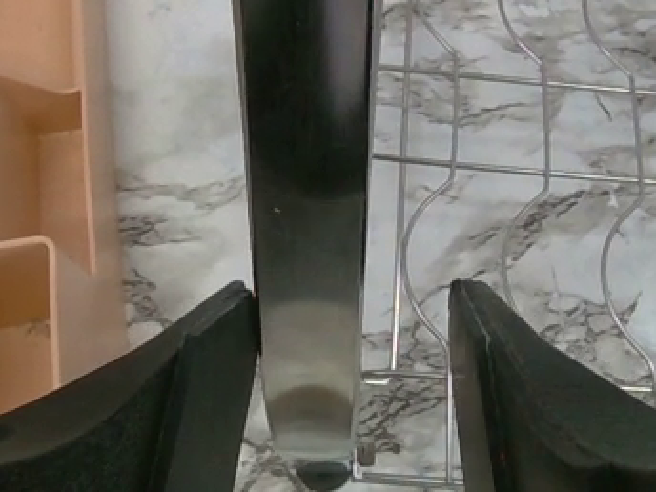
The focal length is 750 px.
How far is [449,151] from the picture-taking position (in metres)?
0.34

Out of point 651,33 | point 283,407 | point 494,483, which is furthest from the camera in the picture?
point 651,33

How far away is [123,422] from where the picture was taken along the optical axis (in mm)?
83

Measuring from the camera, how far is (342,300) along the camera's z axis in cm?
13.5

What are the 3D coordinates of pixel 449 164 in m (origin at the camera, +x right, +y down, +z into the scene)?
(0.056, -0.037, 0.339)

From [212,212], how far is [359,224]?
0.22 m

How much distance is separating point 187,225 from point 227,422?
0.700 ft

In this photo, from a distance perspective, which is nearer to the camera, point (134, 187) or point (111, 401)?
point (111, 401)

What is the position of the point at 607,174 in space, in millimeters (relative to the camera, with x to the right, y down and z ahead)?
(130, -33, 338)

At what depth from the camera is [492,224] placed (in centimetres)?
33.1

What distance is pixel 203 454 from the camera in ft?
0.36

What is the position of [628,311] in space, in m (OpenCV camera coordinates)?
(0.131, 0.029, 0.318)

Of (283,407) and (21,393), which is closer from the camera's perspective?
(283,407)

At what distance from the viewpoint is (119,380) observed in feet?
0.32

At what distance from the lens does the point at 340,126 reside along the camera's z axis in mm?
106

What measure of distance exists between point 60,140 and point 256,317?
0.714ft

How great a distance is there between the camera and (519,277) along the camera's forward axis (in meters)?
0.32

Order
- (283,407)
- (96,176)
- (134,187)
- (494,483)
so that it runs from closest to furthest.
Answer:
(494,483)
(283,407)
(96,176)
(134,187)

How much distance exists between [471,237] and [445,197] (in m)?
0.02

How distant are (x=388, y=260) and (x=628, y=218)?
112 millimetres

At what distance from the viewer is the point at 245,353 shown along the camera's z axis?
14.0 cm

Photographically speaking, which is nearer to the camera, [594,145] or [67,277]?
[67,277]

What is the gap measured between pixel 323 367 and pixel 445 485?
0.546 ft
